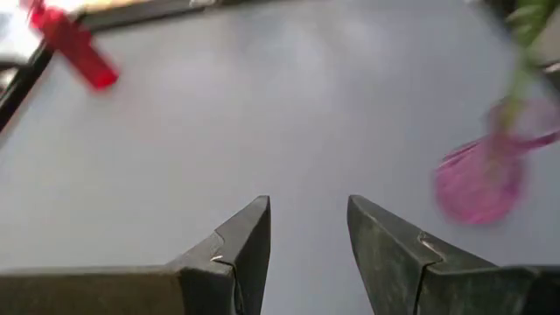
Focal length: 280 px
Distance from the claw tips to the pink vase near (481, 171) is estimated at 6 inches.
